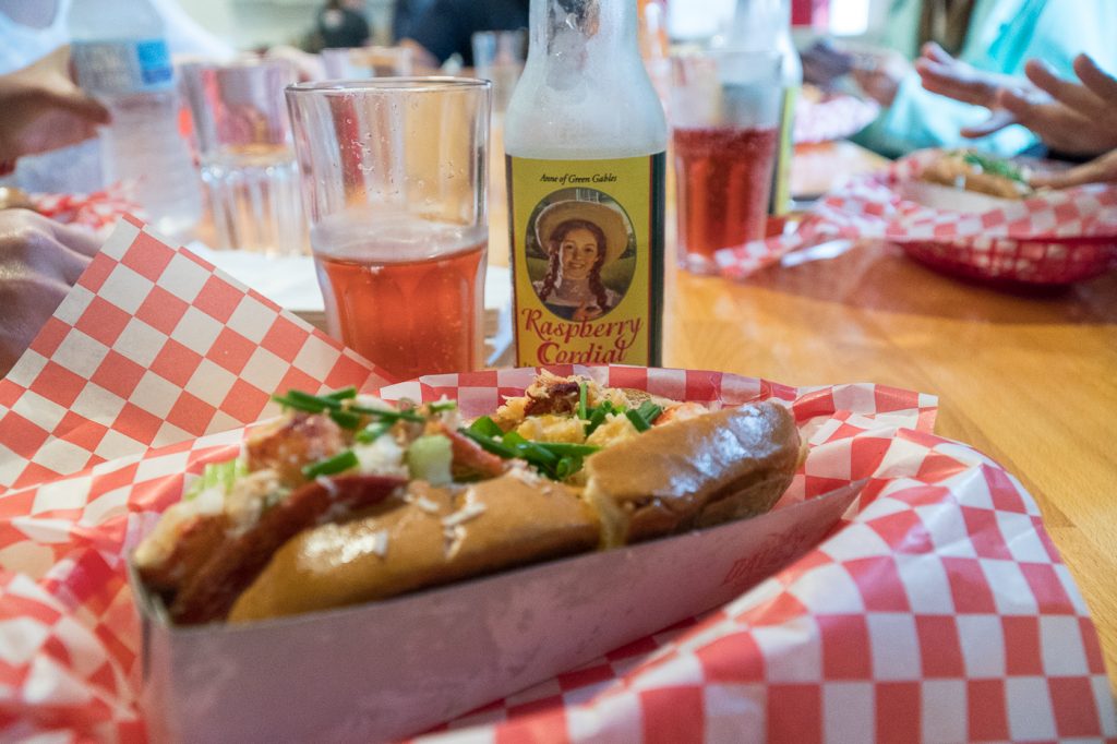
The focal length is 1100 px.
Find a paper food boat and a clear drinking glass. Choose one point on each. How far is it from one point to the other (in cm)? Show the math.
Paper food boat: pixel (452, 637), depth ≈ 26.2 cm
Clear drinking glass: pixel (399, 216), depth ≈ 40.3 cm
Gap across the image ≈ 12.5 cm
Depth gap = 40.3 - 26.2 = 14.1 cm
Total distance = √(gap across the image² + depth gap²) = √(12.5² + 14.1²) = 18.8 cm
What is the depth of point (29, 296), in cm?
38.4
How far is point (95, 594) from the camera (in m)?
0.295
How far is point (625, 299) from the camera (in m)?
0.395
